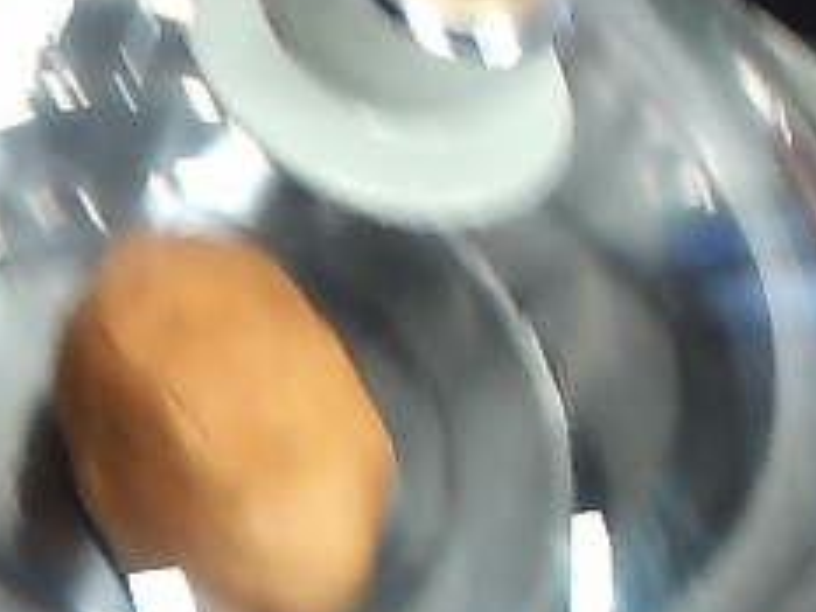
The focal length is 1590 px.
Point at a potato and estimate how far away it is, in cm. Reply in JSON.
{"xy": [222, 428], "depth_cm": 30.2}
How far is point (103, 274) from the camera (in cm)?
31.7
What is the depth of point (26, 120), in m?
0.379
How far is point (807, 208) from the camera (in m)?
0.343
